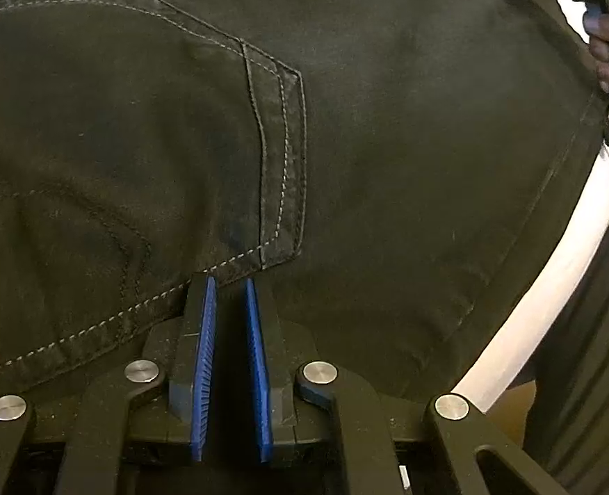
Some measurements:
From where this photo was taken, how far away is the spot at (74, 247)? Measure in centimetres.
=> Approx. 10.7 centimetres.
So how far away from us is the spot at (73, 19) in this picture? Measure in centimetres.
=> Approx. 12.0 centimetres.
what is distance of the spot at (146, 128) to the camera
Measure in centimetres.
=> Approx. 12.7 centimetres.
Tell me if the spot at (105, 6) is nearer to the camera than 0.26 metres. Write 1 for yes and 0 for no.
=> 1
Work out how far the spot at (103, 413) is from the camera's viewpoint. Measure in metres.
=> Approx. 0.066 metres.
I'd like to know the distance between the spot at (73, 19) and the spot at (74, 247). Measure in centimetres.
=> Approx. 8.4 centimetres.
